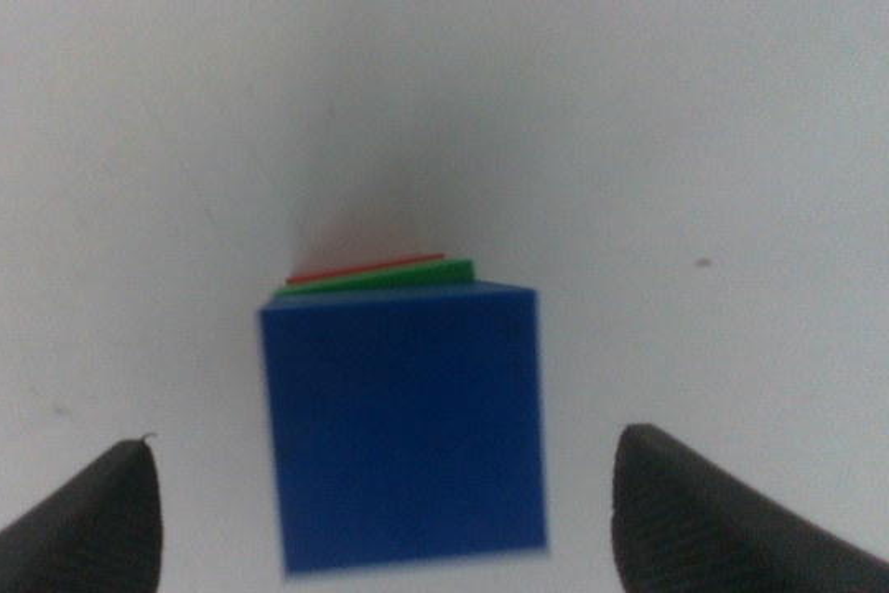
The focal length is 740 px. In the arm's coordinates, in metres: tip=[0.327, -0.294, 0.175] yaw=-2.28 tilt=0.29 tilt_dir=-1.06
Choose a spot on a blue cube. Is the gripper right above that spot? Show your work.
Blue cube: pixel (404, 363)
Going straight down, the gripper lands at: (365, 434)
Gap right in the image ~ 0.007 m
Gap up in the image ~ 0.014 m
Image right, in the arm's axes = (cos(yaw), sin(yaw)) = (cos(-2.28), sin(-2.28)) = (-0.651, -0.759)
Image up, in the arm's axes = (-sin(yaw), cos(yaw)) = (0.759, -0.651)
Move = gap right * image right + gap up * image up = 0.007 * (-0.651, -0.759) + 0.014 * (0.759, -0.651) = (0.006, -0.014) m
New position = tip + move = (0.327, -0.294) + (0.006, -0.014) = (0.333, -0.308) m
Length of the move = sqrt(0.006**2 + (-0.014)**2) = 0.015 m
Lined up (within 0.02 m)? 0.015 < 0.02, so yes
